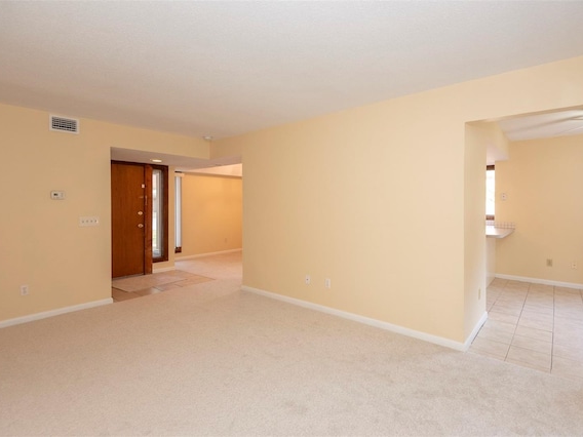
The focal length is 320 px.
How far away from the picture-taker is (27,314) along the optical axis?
388 cm

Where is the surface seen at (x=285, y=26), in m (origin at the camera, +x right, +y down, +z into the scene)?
(-0.03, -1.22, 2.01)

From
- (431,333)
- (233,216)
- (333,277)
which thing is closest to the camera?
(431,333)

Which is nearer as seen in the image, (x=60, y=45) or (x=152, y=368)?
(x=60, y=45)

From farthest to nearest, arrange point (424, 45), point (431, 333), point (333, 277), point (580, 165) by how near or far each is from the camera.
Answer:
point (580, 165) → point (333, 277) → point (431, 333) → point (424, 45)

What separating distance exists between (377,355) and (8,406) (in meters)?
2.83

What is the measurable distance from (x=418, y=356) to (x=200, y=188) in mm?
7035

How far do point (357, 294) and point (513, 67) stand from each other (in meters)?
2.68

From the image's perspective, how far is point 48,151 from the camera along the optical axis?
4.01 m

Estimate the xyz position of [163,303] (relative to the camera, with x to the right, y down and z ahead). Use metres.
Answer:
(-1.82, 1.21, 4.54)

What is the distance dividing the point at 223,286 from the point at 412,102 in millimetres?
4041

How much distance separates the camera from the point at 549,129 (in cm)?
460

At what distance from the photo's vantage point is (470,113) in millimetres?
2862

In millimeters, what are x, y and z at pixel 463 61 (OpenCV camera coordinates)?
(1354, -1239, 2454)

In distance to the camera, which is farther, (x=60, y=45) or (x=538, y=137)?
(x=538, y=137)

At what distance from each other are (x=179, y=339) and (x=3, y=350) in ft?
5.27

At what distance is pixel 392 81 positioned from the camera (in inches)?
114

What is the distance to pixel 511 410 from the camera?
2101mm

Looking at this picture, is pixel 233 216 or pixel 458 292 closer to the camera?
pixel 458 292

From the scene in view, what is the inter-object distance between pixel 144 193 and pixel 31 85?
3529 mm

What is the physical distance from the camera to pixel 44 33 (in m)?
2.12

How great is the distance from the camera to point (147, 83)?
2979mm

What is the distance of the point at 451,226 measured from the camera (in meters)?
3.03
